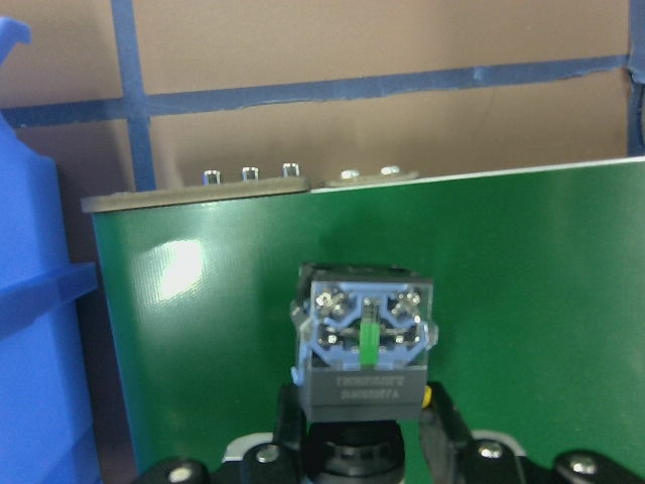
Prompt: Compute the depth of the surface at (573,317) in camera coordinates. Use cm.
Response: Depth: 18.5 cm.

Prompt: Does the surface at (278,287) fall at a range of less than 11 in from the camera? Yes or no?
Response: Yes.

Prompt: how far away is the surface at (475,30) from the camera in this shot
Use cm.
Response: Around 22.9 cm.

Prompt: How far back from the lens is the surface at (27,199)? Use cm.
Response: 20.4 cm or so.

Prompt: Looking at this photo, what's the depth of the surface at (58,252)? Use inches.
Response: It's about 9.0 in away.

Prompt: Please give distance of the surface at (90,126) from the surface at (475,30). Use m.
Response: Approximately 0.195 m.

